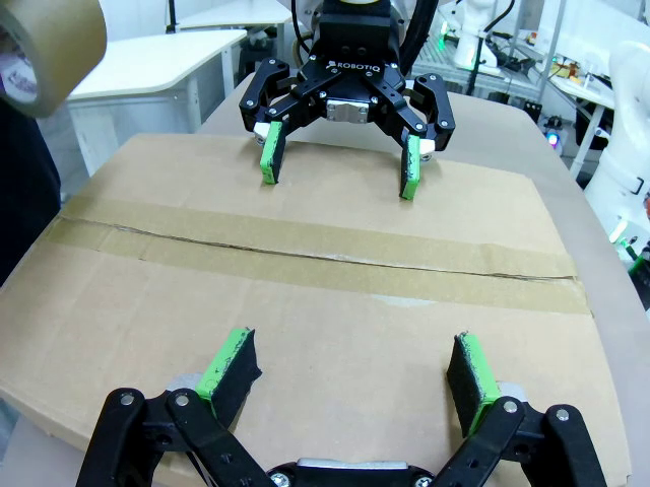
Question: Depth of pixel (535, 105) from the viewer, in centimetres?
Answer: 136.6 centimetres

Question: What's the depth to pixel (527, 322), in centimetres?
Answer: 16.2 centimetres

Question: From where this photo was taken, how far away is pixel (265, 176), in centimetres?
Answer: 23.6 centimetres

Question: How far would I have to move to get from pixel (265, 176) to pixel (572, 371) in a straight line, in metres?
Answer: 0.211 metres

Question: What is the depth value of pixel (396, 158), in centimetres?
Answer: 27.2 centimetres

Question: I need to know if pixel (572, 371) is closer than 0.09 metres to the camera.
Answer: no

